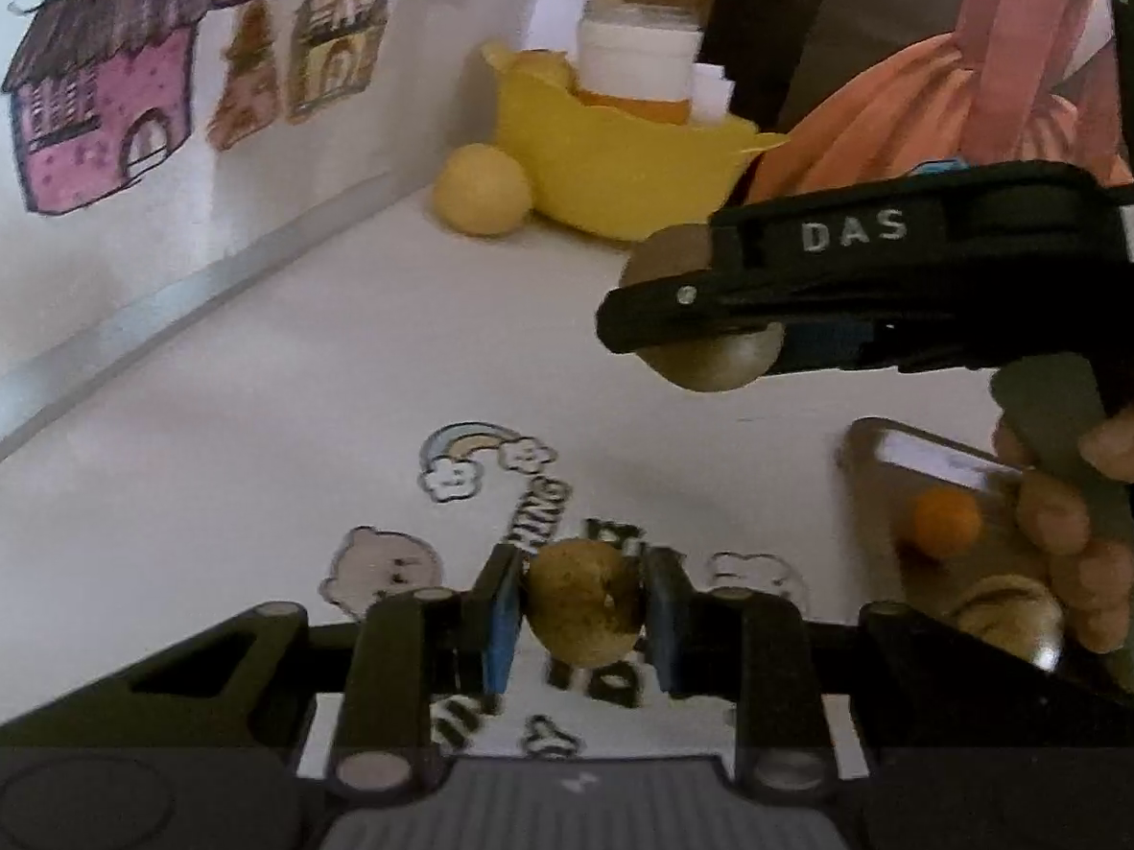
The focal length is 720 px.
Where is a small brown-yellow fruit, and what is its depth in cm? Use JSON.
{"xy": [583, 586], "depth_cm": 13.0}
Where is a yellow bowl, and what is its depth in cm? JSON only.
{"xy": [615, 175], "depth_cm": 42.6}
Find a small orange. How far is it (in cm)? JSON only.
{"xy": [946, 516], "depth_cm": 27.8}
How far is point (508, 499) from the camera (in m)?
0.250
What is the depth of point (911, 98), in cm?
69.4
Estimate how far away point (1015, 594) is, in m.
0.213
